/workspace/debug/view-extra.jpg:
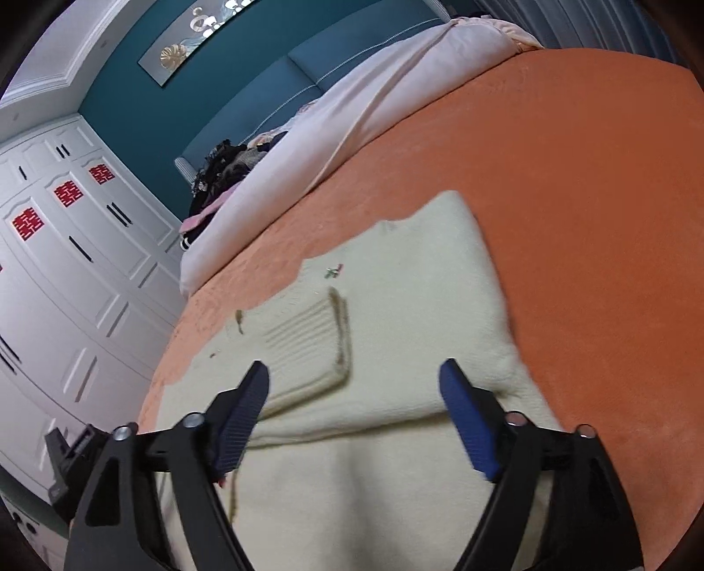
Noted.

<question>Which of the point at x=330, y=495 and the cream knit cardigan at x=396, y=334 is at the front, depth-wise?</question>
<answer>point at x=330, y=495</answer>
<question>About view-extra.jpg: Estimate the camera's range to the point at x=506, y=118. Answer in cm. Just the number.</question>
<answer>32</answer>
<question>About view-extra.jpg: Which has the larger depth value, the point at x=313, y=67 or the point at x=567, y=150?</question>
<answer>point at x=313, y=67</answer>
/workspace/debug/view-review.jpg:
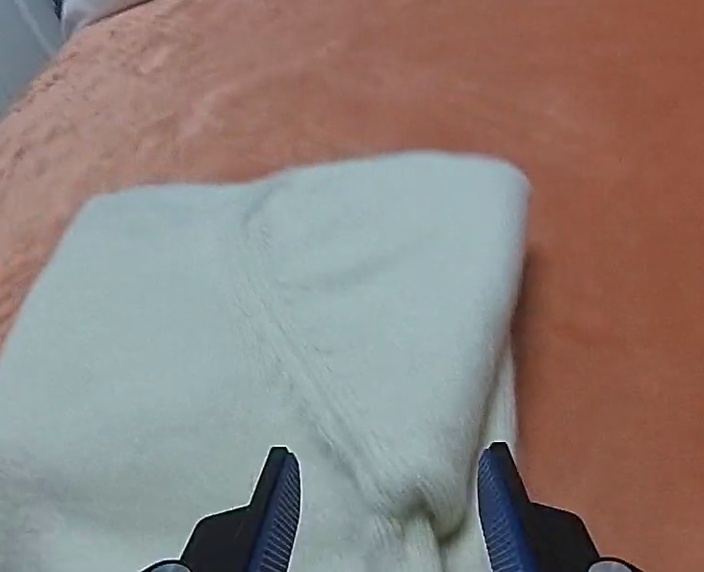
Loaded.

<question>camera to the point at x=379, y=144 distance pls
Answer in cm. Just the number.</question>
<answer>43</answer>
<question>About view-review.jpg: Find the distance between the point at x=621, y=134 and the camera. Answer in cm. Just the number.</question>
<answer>36</answer>
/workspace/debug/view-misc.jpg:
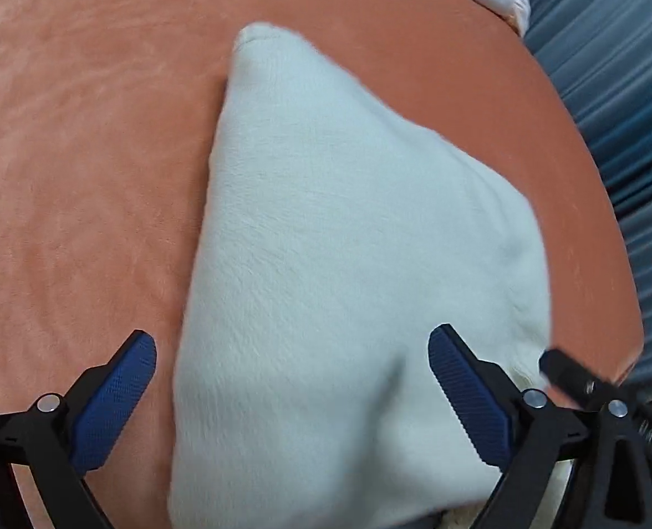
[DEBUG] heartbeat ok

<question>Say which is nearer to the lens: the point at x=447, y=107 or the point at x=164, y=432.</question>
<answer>point at x=164, y=432</answer>
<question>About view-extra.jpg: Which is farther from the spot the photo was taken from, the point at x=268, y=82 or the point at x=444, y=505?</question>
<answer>point at x=268, y=82</answer>
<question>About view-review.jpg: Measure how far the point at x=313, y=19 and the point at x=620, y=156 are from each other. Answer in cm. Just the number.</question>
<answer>41</answer>
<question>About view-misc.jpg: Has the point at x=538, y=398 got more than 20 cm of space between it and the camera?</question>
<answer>No.</answer>
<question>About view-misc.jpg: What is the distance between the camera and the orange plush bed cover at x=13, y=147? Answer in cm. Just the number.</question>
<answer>12</answer>
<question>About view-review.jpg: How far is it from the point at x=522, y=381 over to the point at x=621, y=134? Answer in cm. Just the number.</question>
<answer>19</answer>
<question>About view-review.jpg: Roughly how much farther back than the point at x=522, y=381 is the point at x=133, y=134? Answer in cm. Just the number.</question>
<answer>31</answer>
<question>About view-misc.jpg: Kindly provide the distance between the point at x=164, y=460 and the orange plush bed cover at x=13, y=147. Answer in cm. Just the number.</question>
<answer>19</answer>
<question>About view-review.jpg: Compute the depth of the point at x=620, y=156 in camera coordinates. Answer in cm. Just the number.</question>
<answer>35</answer>
